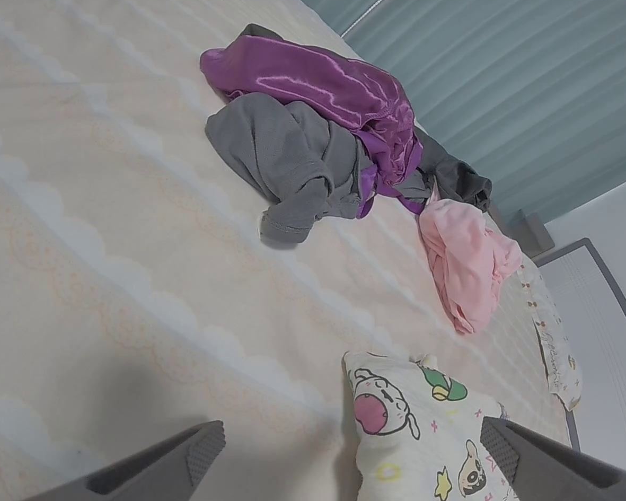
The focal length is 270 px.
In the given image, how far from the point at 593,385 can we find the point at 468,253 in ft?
3.958

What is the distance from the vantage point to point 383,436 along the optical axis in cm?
12.4

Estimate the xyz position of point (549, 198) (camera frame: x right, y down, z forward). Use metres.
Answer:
(1.474, -0.388, 1.364)

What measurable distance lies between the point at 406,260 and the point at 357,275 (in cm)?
11.3

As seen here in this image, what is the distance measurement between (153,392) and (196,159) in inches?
5.74

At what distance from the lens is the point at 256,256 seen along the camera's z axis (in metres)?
0.175

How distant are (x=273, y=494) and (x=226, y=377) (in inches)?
2.46

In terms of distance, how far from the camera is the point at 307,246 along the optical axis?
8.28 inches

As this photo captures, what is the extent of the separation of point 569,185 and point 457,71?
1002mm

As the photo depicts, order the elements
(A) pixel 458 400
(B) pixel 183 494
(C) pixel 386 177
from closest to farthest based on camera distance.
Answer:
(B) pixel 183 494
(A) pixel 458 400
(C) pixel 386 177

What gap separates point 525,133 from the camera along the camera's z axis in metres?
1.183

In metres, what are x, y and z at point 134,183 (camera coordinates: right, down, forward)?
(-0.101, -0.040, 0.144)

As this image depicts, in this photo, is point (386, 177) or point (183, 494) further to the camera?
point (386, 177)

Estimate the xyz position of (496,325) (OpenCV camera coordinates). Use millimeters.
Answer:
(358, 141, 451)

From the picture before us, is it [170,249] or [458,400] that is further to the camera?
[458,400]

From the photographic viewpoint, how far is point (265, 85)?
0.217 meters

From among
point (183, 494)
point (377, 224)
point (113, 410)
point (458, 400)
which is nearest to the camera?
point (183, 494)

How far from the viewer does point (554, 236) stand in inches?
52.52

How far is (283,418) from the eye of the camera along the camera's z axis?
0.129m

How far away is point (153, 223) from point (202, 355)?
74mm

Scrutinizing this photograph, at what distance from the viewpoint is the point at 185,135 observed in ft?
0.614

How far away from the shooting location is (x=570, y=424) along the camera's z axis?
69.5 cm

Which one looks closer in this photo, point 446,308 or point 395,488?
point 395,488
